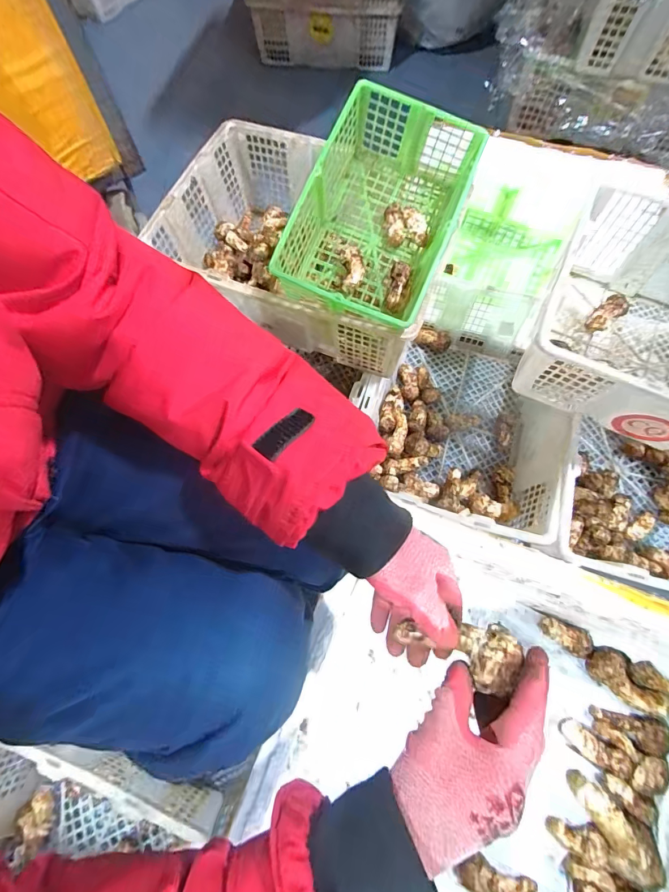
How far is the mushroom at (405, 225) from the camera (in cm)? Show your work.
Opposite edges: (382, 225), (428, 225)
Physical span ≈ 7.6 cm
Span in the image = 428 − 382 = 46 px
Focal length ≈ 400 px
Distance = focal length × physical span / span in the image = 400 × 7.6 / 46 = 66.1 cm
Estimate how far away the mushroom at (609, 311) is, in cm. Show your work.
Opposite edges: (584, 330), (627, 297)
Physical span ≈ 9.6 cm
Span in the image = √((627 − 584)² + (330 − 297)²) = 54 px
Distance = focal length × physical span / span in the image = 400 × 9.6 / 54 = 71.1 cm
